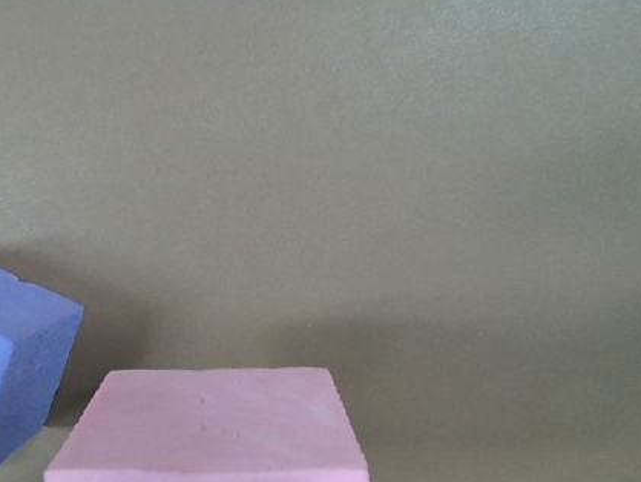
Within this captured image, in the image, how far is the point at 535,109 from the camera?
0.233m

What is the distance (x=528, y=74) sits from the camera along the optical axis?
0.232m

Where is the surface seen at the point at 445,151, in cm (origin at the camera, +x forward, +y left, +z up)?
(23.4, -4.7, 3.4)

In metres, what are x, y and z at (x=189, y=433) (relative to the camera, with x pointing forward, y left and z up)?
(0.124, 0.028, -0.042)

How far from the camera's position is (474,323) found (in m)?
0.240

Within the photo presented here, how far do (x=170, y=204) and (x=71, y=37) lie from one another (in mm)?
75

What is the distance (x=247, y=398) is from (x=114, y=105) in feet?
0.459

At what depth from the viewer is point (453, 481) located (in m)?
0.246

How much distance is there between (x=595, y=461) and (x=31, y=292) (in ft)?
0.779

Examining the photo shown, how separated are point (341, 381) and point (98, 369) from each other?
0.332 ft

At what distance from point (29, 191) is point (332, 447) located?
17.4 cm

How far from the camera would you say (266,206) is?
234mm

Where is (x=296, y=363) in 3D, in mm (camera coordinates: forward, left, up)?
(240, 10, -50)

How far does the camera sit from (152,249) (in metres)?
0.234

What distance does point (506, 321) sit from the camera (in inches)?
9.46

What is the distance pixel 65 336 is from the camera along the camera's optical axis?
0.729ft

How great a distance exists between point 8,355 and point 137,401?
6.6cm

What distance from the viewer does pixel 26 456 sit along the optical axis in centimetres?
24.1
